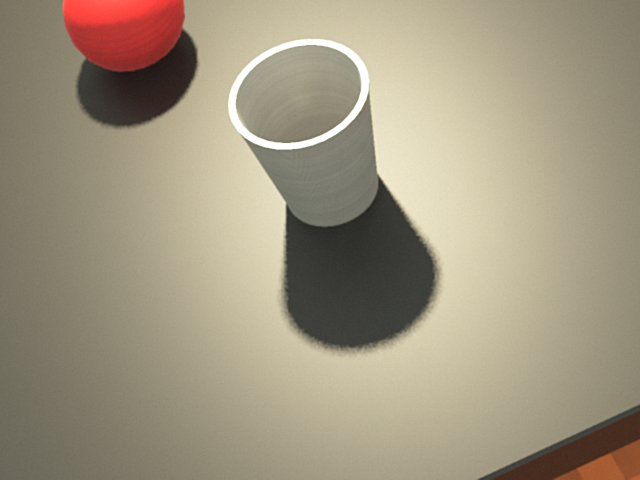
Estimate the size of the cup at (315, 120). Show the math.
True size ≈ 9.7 cm
Opposite edges: (270, 50), (370, 203)
Apparent size = √((370 - 270)² + (203 - 50)²) = 183 px
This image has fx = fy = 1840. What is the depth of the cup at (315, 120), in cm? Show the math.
Depth = focal length × true size / apparent size = 1840 × 9.7 / 183 = 97.5 cm
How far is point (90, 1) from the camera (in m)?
1.035
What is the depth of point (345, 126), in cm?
91.0
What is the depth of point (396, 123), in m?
1.009
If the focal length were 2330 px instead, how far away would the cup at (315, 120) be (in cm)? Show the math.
Depth = focal length × true size / apparent size = 2330 × 9.7 / 183 = 123.5 cm
